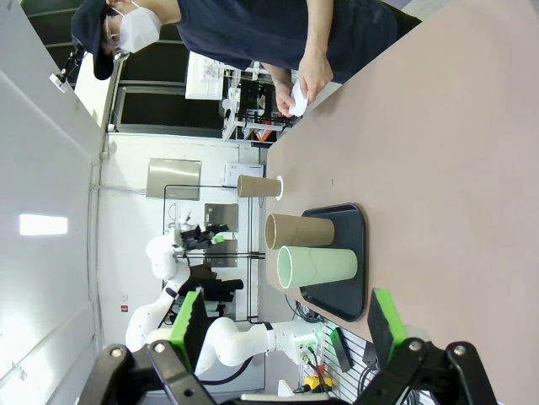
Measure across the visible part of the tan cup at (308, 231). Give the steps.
Actual span ≈ 16.9 cm
Endpoints: (265, 231), (333, 231)
Apparent span = 333 - 265 = 68 px
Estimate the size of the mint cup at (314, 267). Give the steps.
Actual span ≈ 17.3 cm
Endpoints: (277, 267), (356, 267)
Apparent span = 356 - 277 = 79 px
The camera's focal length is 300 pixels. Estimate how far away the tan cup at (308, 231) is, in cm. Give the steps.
Distance = focal length * actual span / apparent span = 300 * 16.9 / 68 = 74.6 cm
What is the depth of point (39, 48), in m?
1.953
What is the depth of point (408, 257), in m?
0.484
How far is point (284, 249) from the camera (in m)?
0.633
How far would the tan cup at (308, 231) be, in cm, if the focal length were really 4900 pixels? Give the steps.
Distance = focal length * actual span / apparent span = 4900 * 16.9 / 68 = 1217.8 cm
